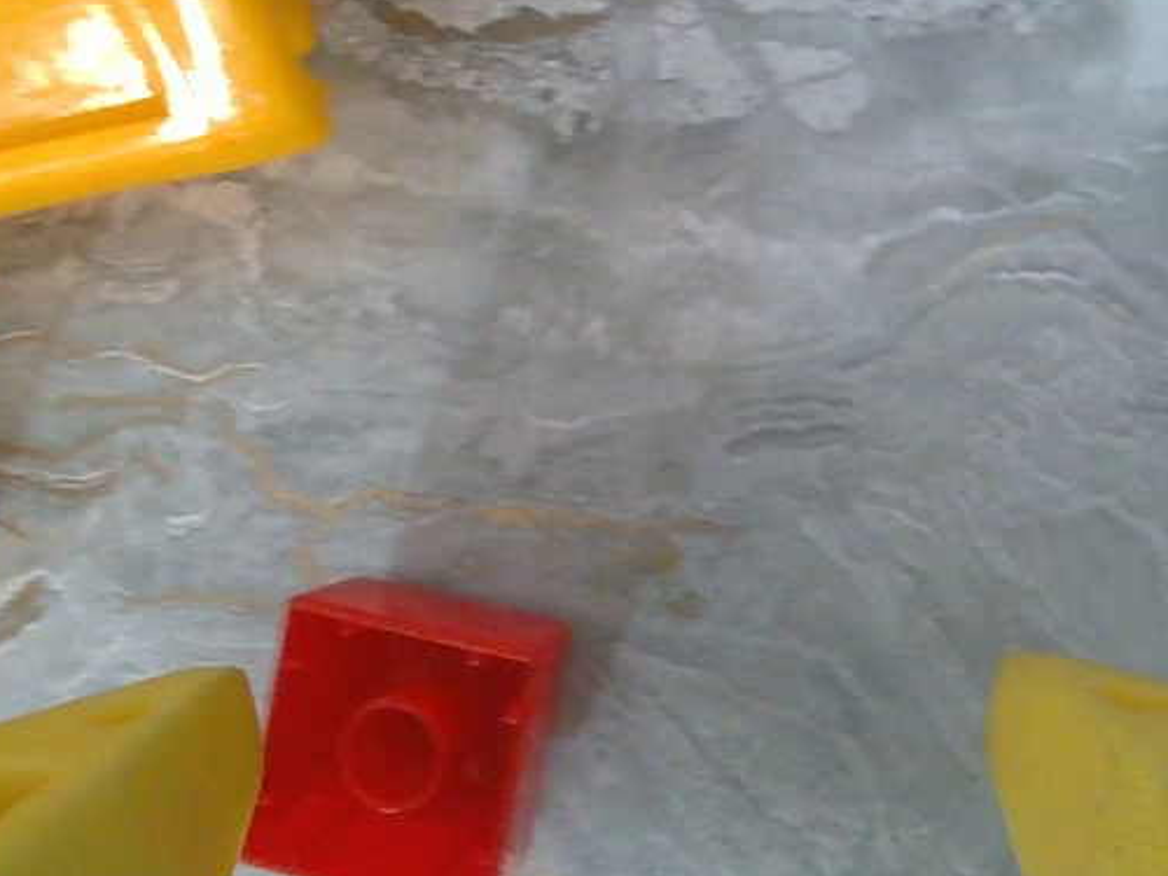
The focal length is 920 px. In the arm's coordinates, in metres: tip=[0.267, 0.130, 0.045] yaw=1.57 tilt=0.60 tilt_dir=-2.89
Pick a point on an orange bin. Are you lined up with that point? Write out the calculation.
Orange bin: at (96, 57)
Spot straight below the gripper: (661, 650)
Offset right in the image ~ -0.056 m
Offset up in the image ~ 0.071 m
Image right, in the arm's axes = (cos(yaw), sin(yaw)) = (cos(1.57), sin(1.57)) = (0.001, 1.000)
Image up, in the arm's axes = (-sin(yaw), cos(yaw)) = (-1.000, 0.001)
Move = offset right * image right + offset up * image up = -0.056 * (0.001, 1.000) + 0.071 * (-1.000, 0.001) = (-0.071, -0.056) m
Target = tip + move = (0.267, 0.130) + (-0.071, -0.056) = (0.196, 0.074) m
Length of the move = sqrt((-0.071)**2 + (-0.056)**2) = 0.090 m
Lined up (within 0.02 m)? 0.090 >= 0.02, so no
